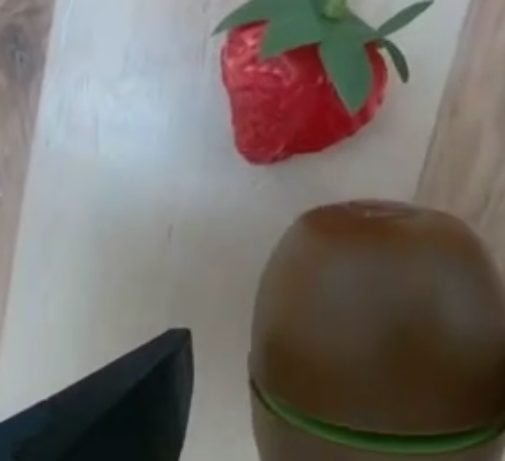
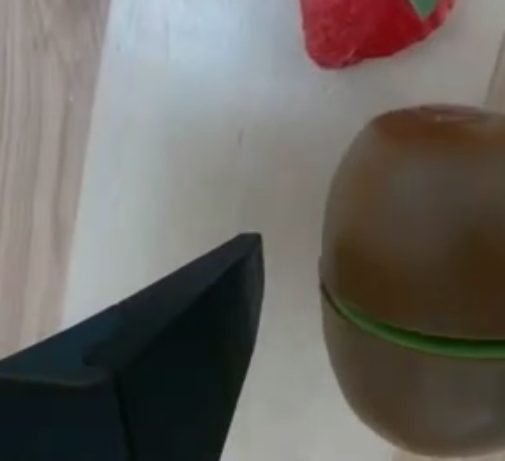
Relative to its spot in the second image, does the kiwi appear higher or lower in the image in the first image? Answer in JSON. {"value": "lower"}
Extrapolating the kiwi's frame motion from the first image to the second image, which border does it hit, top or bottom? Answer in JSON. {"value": "top"}
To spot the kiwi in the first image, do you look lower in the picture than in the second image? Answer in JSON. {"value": "yes"}
